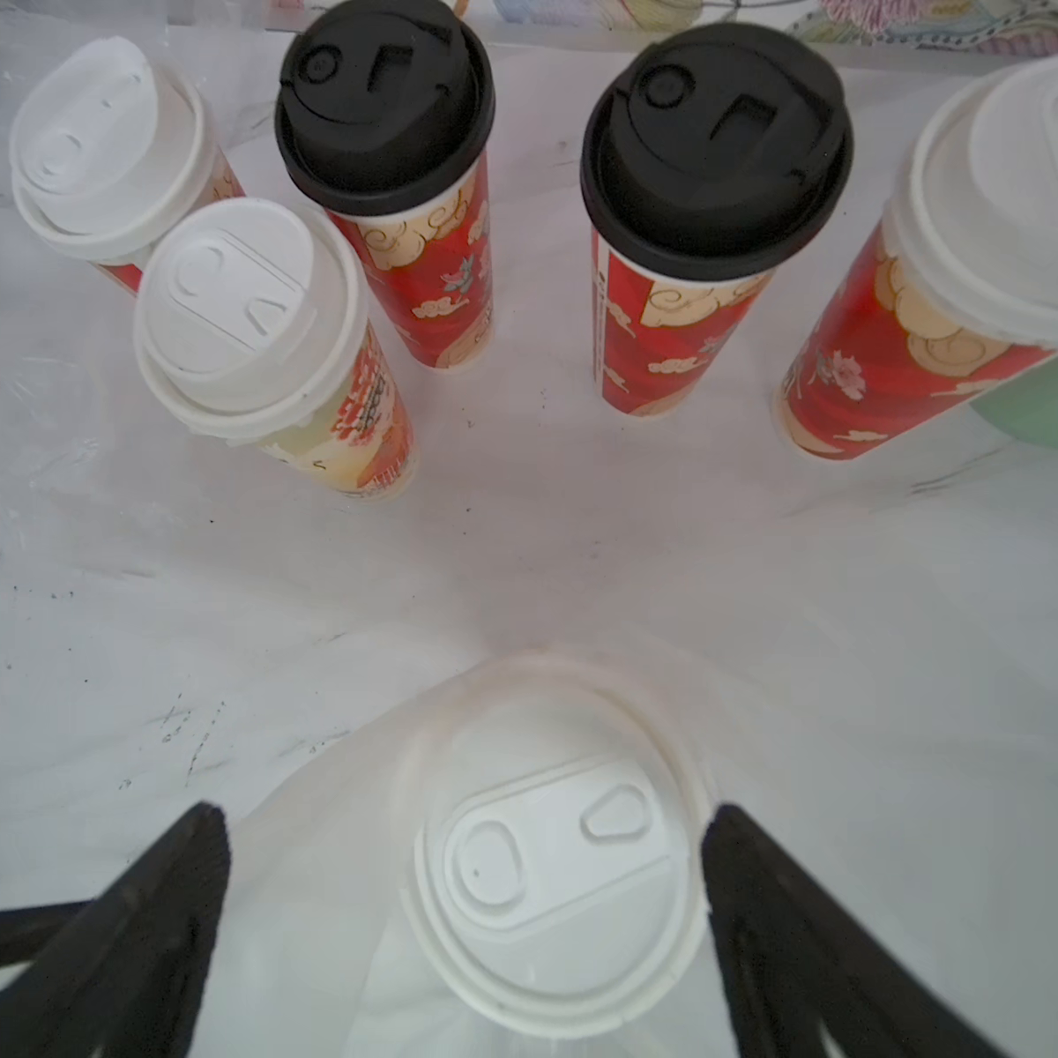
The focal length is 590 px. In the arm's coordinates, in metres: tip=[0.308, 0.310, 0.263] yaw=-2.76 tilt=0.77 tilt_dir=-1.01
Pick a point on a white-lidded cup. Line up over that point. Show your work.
White-lidded cup: at (550, 880)
Spot straight below the gripper: (504, 788)
Offset right in the picture ≈ 0.011 m
Offset up in the picture ≈ -0.019 m
Picture right, in the arm's axes = (cos(yaw), sin(yaw)) = (cos(-2.76), sin(-2.76)) = (-0.928, -0.372)
Picture up, in the arm's axes = (-sin(yaw), cos(yaw)) = (0.372, -0.928)
Move = offset right * picture right + offset up * picture up = 0.011 * (-0.928, -0.372) + (-0.019) * (0.372, -0.928) = (-0.017, 0.014) m
Goal = tip + move = (0.308, 0.310) + (-0.017, 0.014) = (0.291, 0.324) m
Distance to move = sqrt((-0.017)^2 + 0.014^2) = 0.022 m
Lined up to begin with (within 0.02 m)? 0.022 >= 0.02, so no
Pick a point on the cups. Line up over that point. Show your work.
Cups: at (716, 137)
Spot straight below the gripper: (504, 788)
Offset right in the picture ≈ 0.071 m
Offset up in the picture ≈ 0.186 m
Picture right, in the arm's axes = (cos(yaw), sin(yaw)) = (cos(-2.76), sin(-2.76)) = (-0.928, -0.372)
Picture up, in the arm's axes = (-sin(yaw), cos(yaw)) = (0.372, -0.928)
Move = offset right * picture right + offset up * picture up = 0.071 * (-0.928, -0.372) + 0.186 * (0.372, -0.928) = (0.003, -0.199) m
Goal = tip + move = (0.308, 0.310) + (0.003, -0.199) = (0.311, 0.111) m
Distance to move = sqrt(0.003^2 + (-0.199)^2) = 0.199 m
Lined up to begin with (within 0.02 m)? 0.199 >= 0.02, so no
